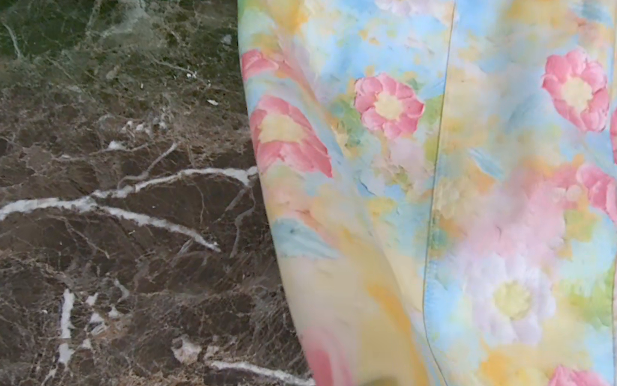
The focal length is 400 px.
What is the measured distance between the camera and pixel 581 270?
8.17 inches

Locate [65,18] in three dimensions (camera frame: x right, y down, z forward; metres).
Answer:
(-0.181, -0.122, 0.312)

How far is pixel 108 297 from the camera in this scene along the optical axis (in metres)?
0.243

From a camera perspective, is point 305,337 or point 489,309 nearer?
point 305,337

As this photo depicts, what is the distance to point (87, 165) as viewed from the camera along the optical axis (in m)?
0.272

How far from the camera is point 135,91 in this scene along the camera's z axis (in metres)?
0.288

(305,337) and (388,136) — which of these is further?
(388,136)

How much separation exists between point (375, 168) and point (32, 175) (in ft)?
0.726

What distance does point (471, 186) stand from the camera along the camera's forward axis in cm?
22.9

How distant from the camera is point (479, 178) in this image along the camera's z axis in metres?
0.230

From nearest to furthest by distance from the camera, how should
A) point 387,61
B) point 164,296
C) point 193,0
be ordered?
point 164,296 → point 387,61 → point 193,0

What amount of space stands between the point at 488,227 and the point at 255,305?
0.452ft

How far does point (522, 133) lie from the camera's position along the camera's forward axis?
23.1 cm

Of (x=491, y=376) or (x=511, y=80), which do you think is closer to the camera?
(x=491, y=376)

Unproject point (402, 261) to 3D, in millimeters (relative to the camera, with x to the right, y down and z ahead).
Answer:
(53, 36, 224)

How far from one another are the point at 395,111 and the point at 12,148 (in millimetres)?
253

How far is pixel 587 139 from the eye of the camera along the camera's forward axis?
0.224 metres

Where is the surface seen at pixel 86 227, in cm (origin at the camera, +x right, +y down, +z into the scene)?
(-13.6, 2.0, 25.8)

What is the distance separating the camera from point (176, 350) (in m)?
0.232

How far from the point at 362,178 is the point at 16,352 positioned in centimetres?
21.8

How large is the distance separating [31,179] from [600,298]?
34.4 centimetres

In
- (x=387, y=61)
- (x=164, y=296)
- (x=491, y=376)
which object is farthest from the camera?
(x=387, y=61)

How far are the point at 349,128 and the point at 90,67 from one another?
19.2cm
